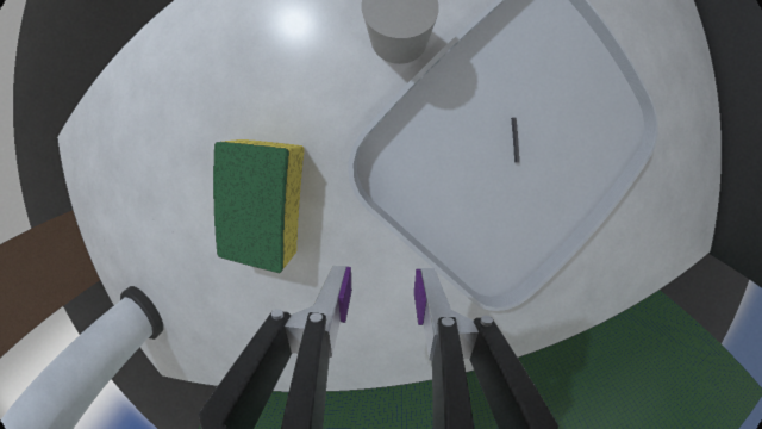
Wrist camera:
What direction, left or right, puts the gripper in line with the driver bit?
right
How much do the fingers need to go left or right to get in line with the cylinder?
0.8 cm to the right
Is the spot at [102, 176] inside 60 cm of the manipulator's finger tips?
yes
